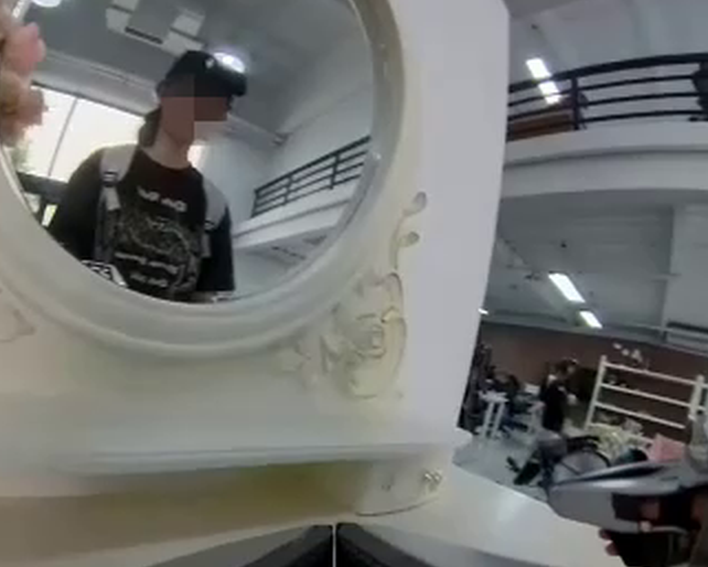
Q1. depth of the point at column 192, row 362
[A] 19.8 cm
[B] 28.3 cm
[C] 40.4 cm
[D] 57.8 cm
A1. B

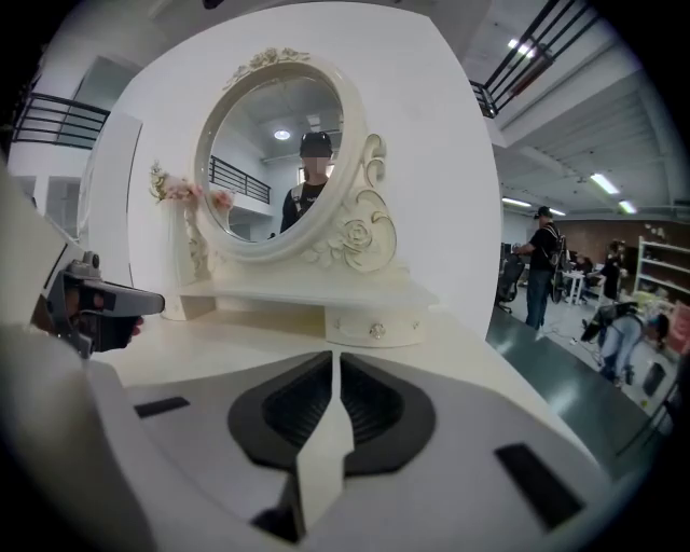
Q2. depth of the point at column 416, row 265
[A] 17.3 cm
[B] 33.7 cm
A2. B

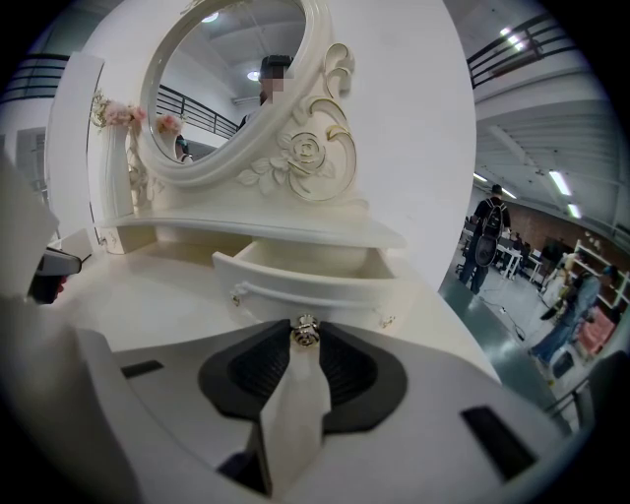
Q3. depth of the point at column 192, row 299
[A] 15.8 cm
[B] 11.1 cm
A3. A

